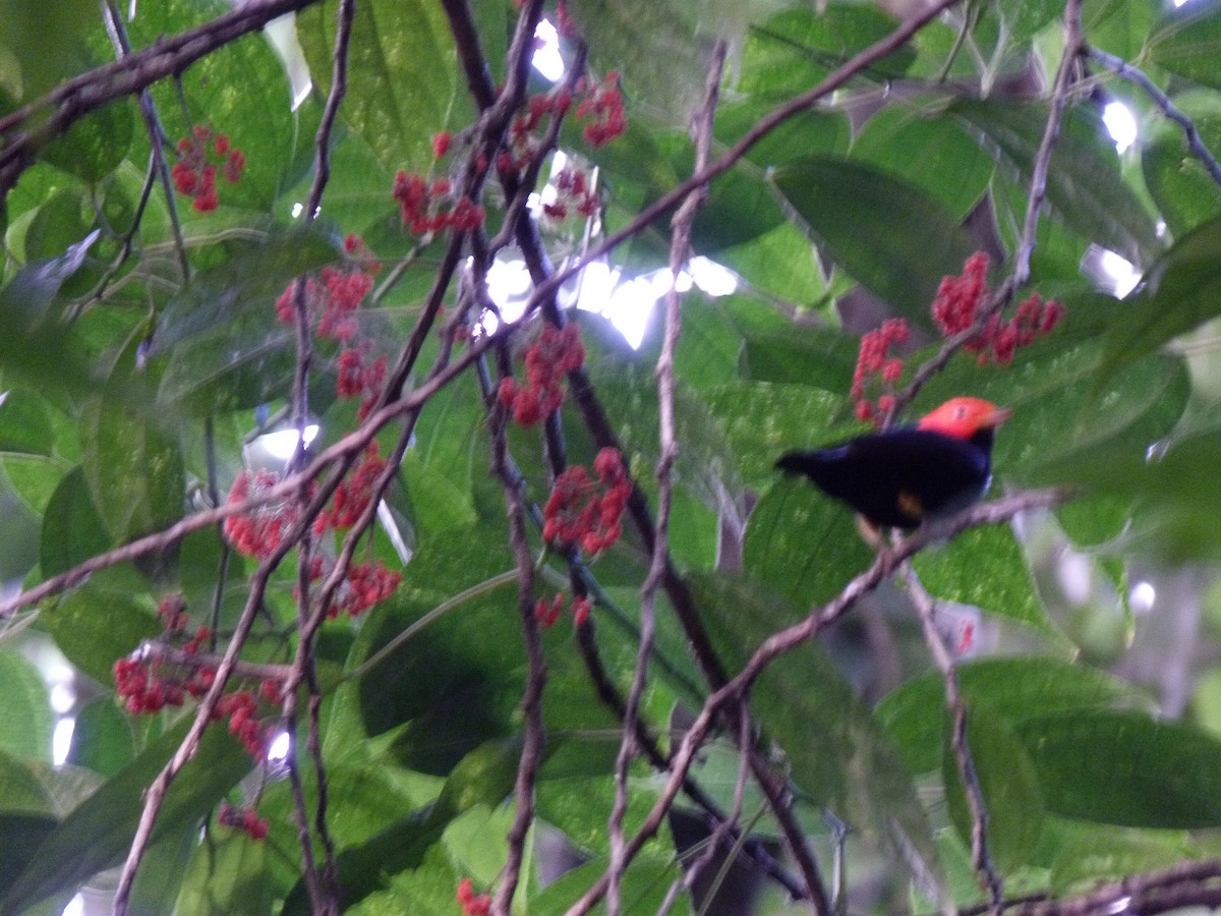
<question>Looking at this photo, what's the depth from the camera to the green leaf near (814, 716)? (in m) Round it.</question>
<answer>Approximately 0.67 meters.</answer>
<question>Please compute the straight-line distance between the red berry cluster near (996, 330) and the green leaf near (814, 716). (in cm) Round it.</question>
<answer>Approximately 16 centimeters.</answer>
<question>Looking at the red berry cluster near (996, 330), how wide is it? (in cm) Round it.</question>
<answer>Approximately 4 centimeters.</answer>
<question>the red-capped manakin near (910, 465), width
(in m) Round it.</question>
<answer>Approximately 0.04 meters.</answer>
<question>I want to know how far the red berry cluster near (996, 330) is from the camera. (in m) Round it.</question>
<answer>Approximately 0.69 meters.</answer>
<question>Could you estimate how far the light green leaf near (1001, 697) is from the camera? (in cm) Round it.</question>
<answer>Approximately 75 centimeters.</answer>
